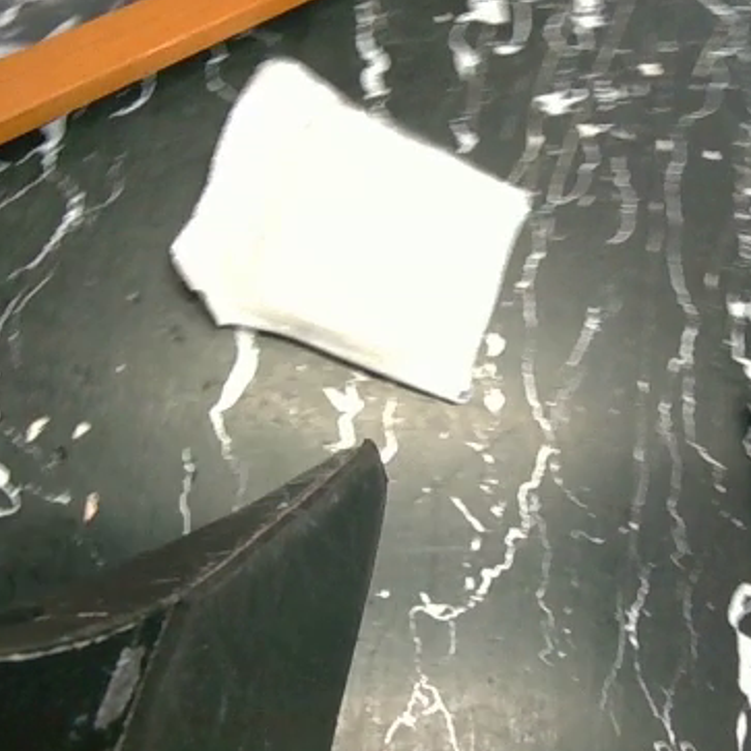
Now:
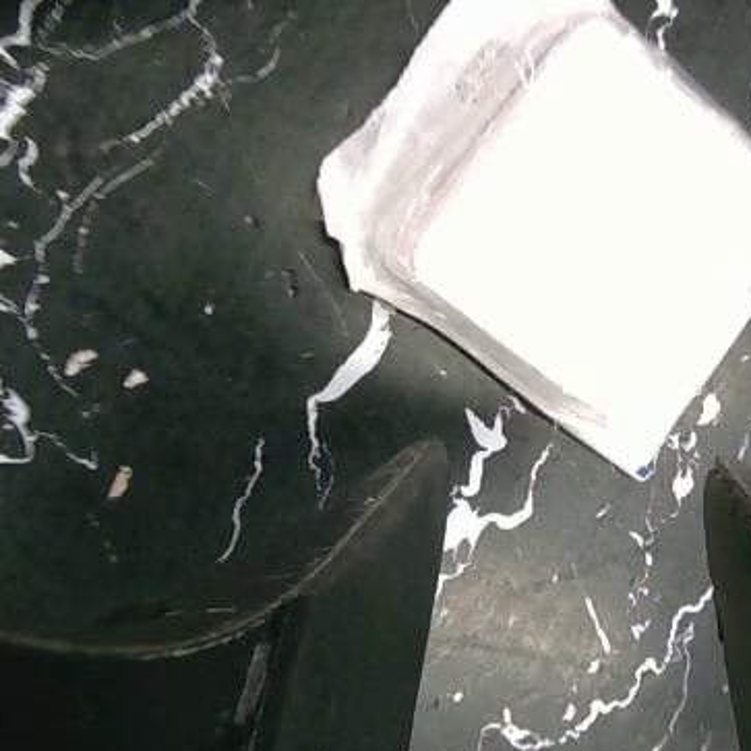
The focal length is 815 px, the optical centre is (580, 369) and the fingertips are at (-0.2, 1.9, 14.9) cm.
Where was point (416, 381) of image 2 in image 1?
[285, 378]
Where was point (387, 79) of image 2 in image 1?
[201, 180]
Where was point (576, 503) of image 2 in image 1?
[423, 432]
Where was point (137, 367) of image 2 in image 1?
[81, 420]
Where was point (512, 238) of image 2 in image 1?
[321, 261]
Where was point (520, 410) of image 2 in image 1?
[363, 379]
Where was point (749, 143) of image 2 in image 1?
[465, 162]
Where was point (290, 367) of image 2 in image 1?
[191, 392]
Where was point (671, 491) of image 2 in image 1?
[486, 406]
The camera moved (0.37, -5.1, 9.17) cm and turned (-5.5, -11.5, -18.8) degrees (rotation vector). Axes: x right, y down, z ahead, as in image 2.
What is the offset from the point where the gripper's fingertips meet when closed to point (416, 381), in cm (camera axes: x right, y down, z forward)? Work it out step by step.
Match in image 1: (285, 378)
Lens distortion: small
Without the rotation = (285, 378) rotated by (5.5, 11.5, 18.8) degrees = (480, 236)
Parallax in y = 236 - 381 = -145 px
Pixels from centre = 236 - 369 = -133 px
Depth = (focal length * move down - pixels from centre * move ahead) / parallax = (815 * (-5.1) - (-133) * 9.17) / (-145) = (-4156.5 - (-1219.61)) / (-145) = -2936.89 / (-145) = 20.3 cm
Right of the camera = (x - centre x) * depth / focal length = (416 - 580) * 20.3 / 815 = -4.1 cm
Down from the camera = (y - centre y) * depth / focal length = (381 - 369) * 20.3 / 815 = 0.3 cm
From the fingertips = (right, down, depth) - fingertips = (-4.1, 0.3, 20.3) - (-0.2, 1.9, 14.9) = (-3.9, -1.6, 5.4) cm
Between the fingers? no
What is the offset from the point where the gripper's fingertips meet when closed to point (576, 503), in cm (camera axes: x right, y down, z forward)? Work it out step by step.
Match in image 1: (423, 432)
Lens distortion: small
Without the rotation = (423, 432) rotated by (5.5, 11.5, 18.8) degrees = (587, 328)
Parallax in y = 328 - 503 = -175 px
Pixels from centre = 328 - 369 = -41 px
Depth = (focal length * move down - pixels from centre * move ahead) / parallax = (815 * (-5.1) - (-41) * 9.17) / (-175) = (-4156.5 - (-375.97)) / (-175) = -3780.53 / (-175) = 21.6 cm
Right of the camera = (x - centre x) * depth / focal length = (576 - 580) * 21.6 / 815 = -0.1 cm
Down from the camera = (y - centre y) * depth / focal length = (503 - 369) * 21.6 / 815 = 3.6 cm
From the fingertips = (right, down, depth) - fingertips = (-0.1, 3.6, 21.6) - (-0.2, 1.9, 14.9) = (0.1, 1.7, 6.7) cm
Between the fingers? no
